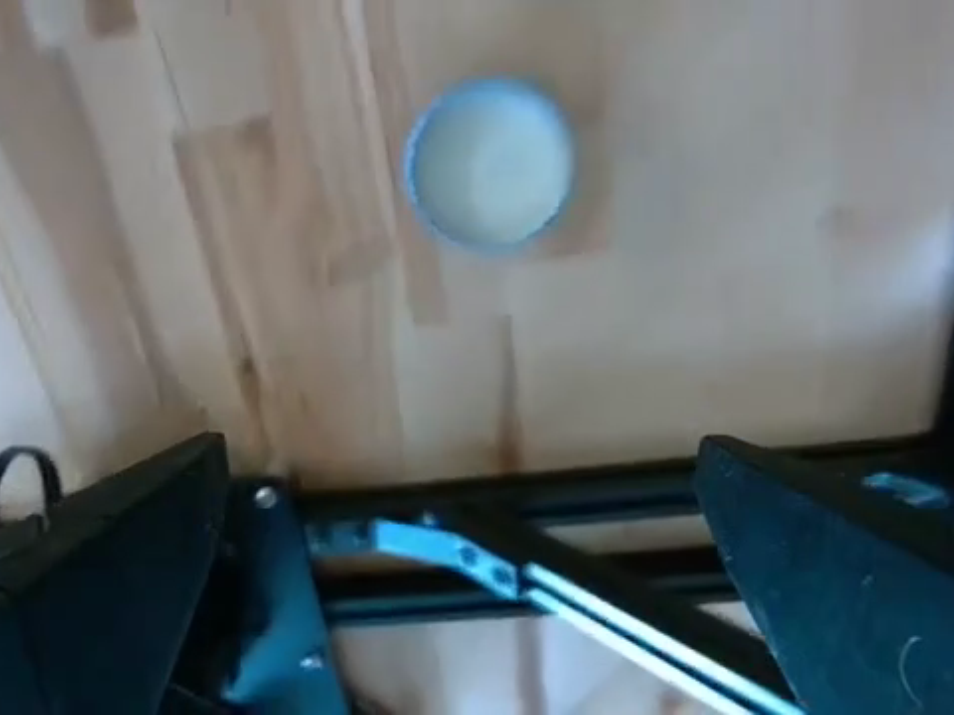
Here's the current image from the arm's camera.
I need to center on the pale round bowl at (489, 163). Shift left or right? Right.
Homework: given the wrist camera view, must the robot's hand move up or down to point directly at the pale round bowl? Up.
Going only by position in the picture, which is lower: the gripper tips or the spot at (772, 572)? The spot at (772, 572).
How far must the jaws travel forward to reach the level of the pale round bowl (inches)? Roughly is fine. 6 inches.
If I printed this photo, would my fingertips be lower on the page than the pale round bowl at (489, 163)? Yes.
